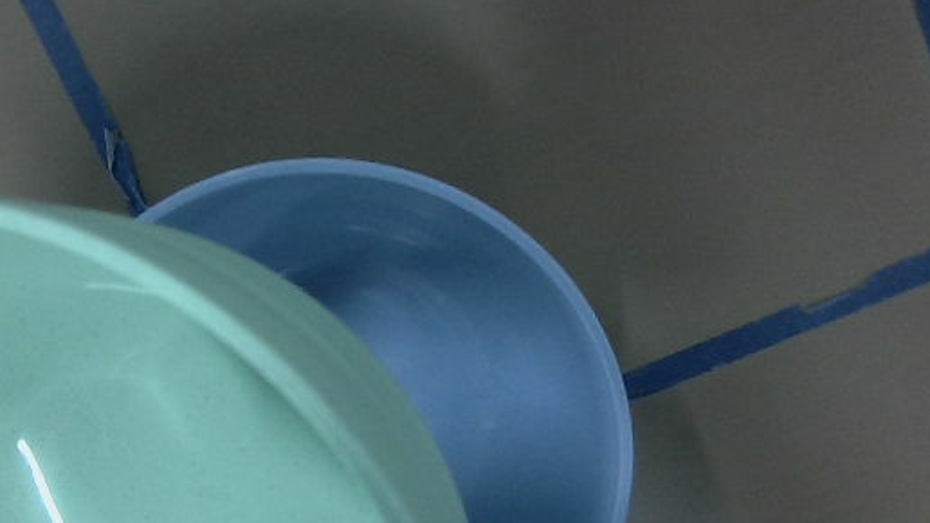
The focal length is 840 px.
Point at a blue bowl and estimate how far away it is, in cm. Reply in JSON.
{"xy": [474, 318], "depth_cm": 24.5}
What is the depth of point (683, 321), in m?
0.262
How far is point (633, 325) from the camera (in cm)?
26.4
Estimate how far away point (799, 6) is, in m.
0.242
